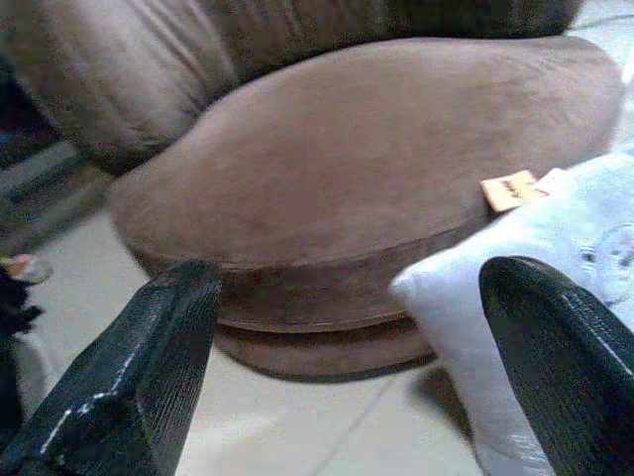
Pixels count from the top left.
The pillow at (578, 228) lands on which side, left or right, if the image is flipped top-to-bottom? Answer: right
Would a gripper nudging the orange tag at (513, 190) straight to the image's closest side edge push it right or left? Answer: right
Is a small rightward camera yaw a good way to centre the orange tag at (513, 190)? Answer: yes
